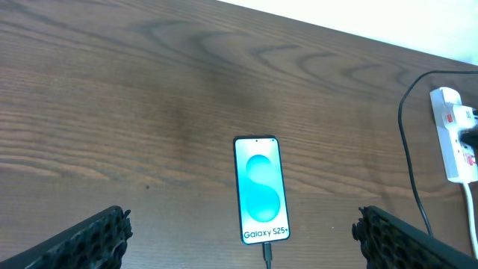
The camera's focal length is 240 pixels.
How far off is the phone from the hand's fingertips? 0.283 m.
